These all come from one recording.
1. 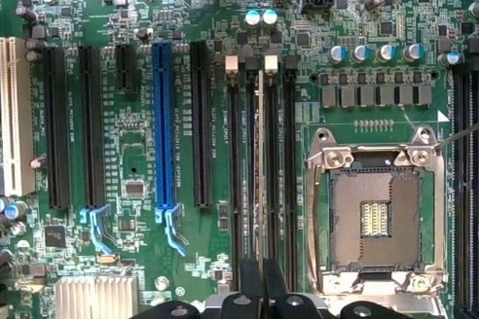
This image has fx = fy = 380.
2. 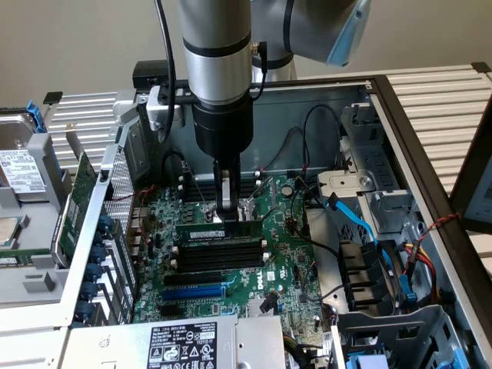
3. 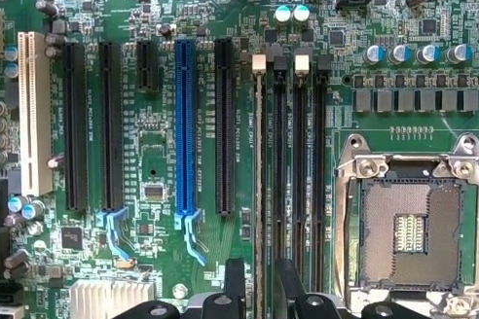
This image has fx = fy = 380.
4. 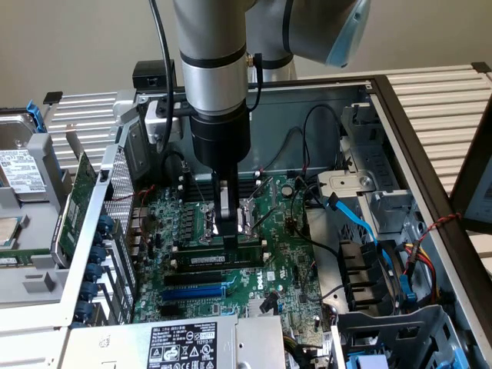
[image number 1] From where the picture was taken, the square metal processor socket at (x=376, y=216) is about 214 millimeters away.
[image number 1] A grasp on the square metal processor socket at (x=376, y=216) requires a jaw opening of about 49 millimeters.
